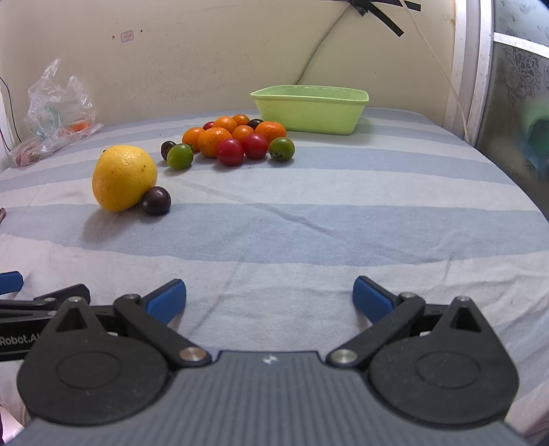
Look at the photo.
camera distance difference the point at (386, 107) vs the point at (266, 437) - 456 mm.
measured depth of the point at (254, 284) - 151 mm.
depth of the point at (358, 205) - 202 mm.
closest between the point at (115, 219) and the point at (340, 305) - The point at (340, 305).
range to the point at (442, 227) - 177 mm.
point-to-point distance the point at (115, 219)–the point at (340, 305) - 201 mm.
